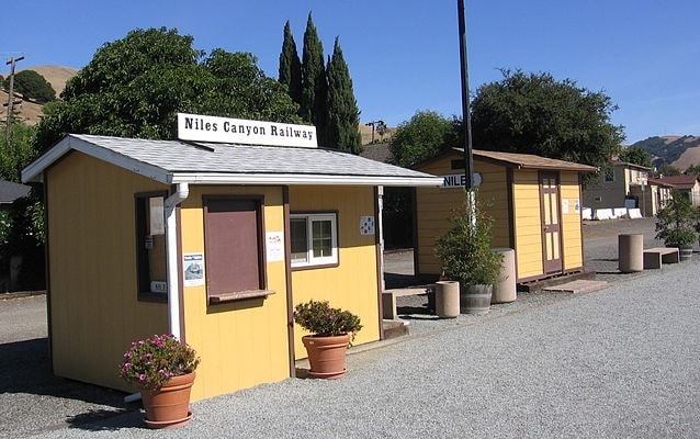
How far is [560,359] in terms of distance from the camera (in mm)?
8414

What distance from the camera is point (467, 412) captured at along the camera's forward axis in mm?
6324

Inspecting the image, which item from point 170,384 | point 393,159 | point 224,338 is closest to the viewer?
point 170,384

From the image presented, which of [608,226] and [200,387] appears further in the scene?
[608,226]

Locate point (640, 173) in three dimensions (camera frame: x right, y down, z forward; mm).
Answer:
(27945, -4385, 70688)

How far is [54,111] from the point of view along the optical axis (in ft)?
66.4

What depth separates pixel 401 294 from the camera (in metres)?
12.3

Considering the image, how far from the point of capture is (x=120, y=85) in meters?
19.8

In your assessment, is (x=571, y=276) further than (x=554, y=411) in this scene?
Yes

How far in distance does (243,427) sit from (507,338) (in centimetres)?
487

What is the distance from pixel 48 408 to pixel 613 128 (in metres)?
30.9

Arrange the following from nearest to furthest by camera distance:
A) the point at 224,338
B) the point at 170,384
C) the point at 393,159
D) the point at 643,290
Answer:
the point at 170,384
the point at 224,338
the point at 643,290
the point at 393,159

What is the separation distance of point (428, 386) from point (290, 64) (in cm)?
3243

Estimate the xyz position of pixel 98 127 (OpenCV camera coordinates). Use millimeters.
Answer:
(-6480, -2358, 18891)

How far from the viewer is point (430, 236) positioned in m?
16.6

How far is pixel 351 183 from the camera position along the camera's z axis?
9094 millimetres

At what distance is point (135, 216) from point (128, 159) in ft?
2.15

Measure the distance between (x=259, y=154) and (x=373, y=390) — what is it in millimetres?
3433

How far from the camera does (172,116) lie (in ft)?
61.9

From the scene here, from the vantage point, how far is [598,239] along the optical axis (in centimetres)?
3475

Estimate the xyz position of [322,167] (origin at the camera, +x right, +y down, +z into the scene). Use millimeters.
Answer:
(-346, -645, 9078)

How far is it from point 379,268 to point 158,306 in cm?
370

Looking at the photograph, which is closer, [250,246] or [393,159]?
[250,246]
